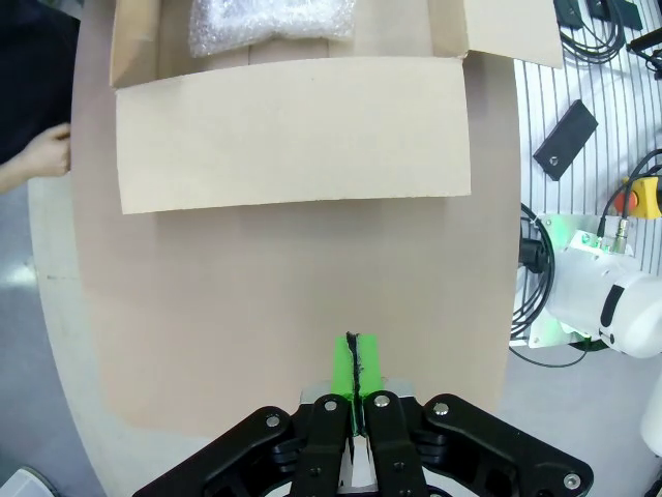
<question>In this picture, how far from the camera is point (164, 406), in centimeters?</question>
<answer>48.9 cm</answer>
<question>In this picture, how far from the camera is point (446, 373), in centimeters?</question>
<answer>46.1 cm</answer>
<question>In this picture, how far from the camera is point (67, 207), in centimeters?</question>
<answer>134.2 cm</answer>
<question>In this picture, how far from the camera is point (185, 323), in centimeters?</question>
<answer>46.1 cm</answer>
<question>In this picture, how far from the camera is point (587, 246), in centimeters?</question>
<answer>51.3 cm</answer>
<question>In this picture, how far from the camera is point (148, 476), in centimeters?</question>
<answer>158.3 cm</answer>
